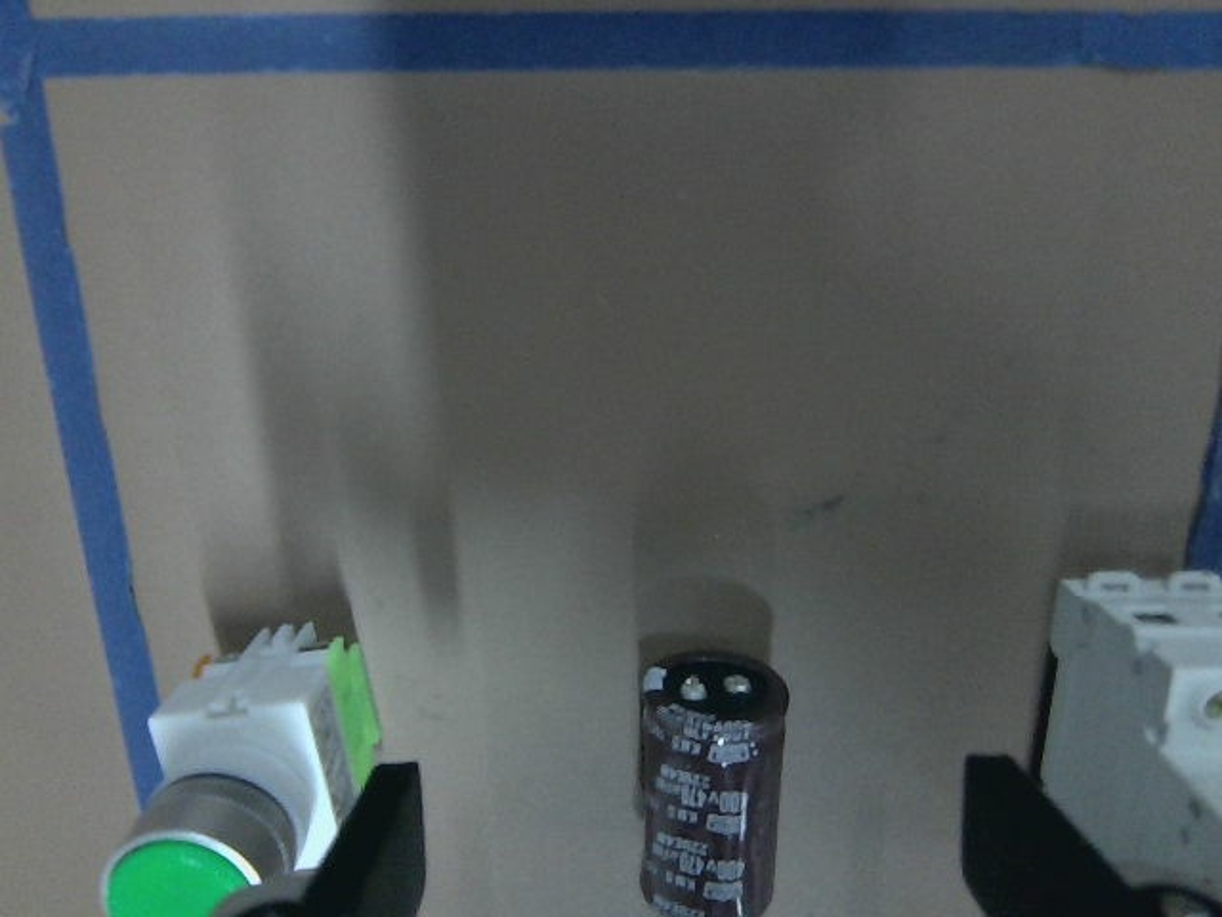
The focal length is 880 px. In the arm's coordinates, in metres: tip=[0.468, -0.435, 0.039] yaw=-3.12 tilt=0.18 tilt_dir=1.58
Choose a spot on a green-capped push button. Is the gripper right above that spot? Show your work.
Green-capped push button: at (167, 877)
Going straight down, the gripper lands at: (677, 720)
Gap right in the picture ≈ -0.085 m
Gap up in the picture ≈ -0.004 m
Picture right, in the arm's axes = (cos(yaw), sin(yaw)) = (cos(-3.12), sin(-3.12)) = (-1.000, -0.022)
Picture up, in the arm's axes = (-sin(yaw), cos(yaw)) = (0.022, -1.000)
Move = gap right × picture right + gap up × picture up = -0.085 × (-1.000, -0.022) + (-0.004) × (0.022, -1.000) = (0.085, 0.006) m
New position = tip + move = (0.468, -0.435) + (0.085, 0.006) = (0.553, -0.429) m
Distance to move = √(0.085² + 0.006²) = 0.085 m
Lined up (within 0.02 m)? 0.085 ≥ 0.02, so no
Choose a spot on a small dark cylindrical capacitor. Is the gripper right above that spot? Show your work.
Small dark cylindrical capacitor: at (715, 707)
Going straight down, the gripper lands at: (677, 720)
Gap right in the picture ≈ 0.008 m
Gap up in the picture ≈ 0.002 m
Picture right, in the arm's axes = (cos(yaw), sin(yaw)) = (cos(-3.12), sin(-3.12)) = (-1.000, -0.022)
Picture up, in the arm's axes = (-sin(yaw), cos(yaw)) = (0.022, -1.000)
Move = gap right × picture right + gap up × picture up = 0.008 × (-1.000, -0.022) + 0.002 × (0.022, -1.000) = (-0.008, -0.002) m
New position = tip + move = (0.468, -0.435) + (-0.008, -0.002) = (0.460, -0.437) m
Distance to move = √((-0.008)² + (-0.002)²) = 0.008 m
Lined up (within 0.02 m)? 0.008 < 0.02, so yes
